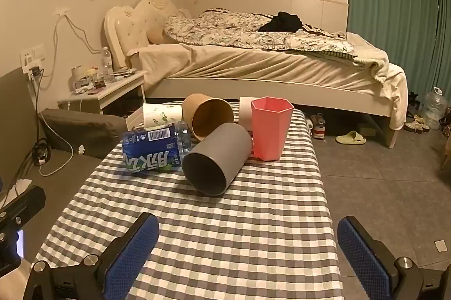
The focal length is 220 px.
Should a gripper that must stay clear of the white printed cup at (162, 115) avoid moving right from the pink faceted cup at (271, 128), as seen by the camera? no
After a quarter turn clockwise, is the white printed cup at (162, 115) above or below the pink faceted cup at (271, 128)? above
Suppose someone insists the brown paper cup at (208, 118) is not closer to the camera than the grey cup at (216, 158). Are they right or wrong? right
